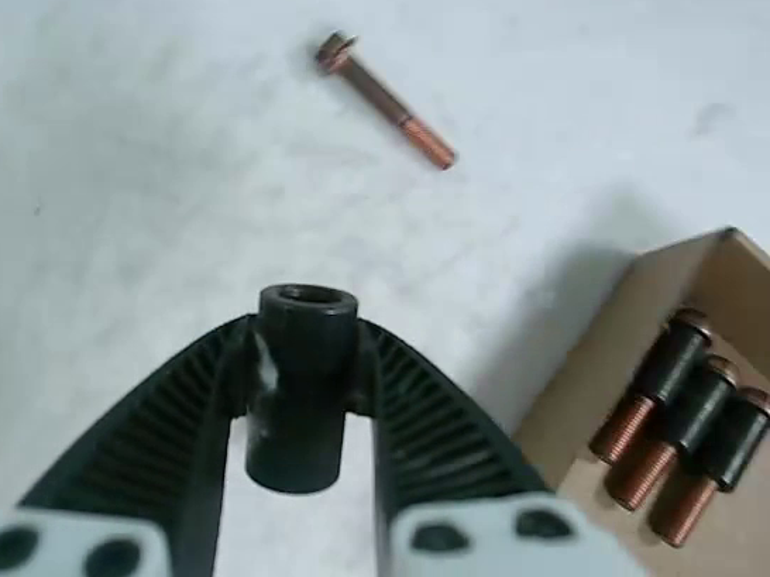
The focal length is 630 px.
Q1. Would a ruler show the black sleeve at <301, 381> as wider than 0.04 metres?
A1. No

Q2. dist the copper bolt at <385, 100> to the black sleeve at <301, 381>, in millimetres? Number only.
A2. 156

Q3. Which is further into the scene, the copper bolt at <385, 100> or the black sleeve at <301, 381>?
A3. copper bolt

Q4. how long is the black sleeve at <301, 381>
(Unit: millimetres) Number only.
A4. 42

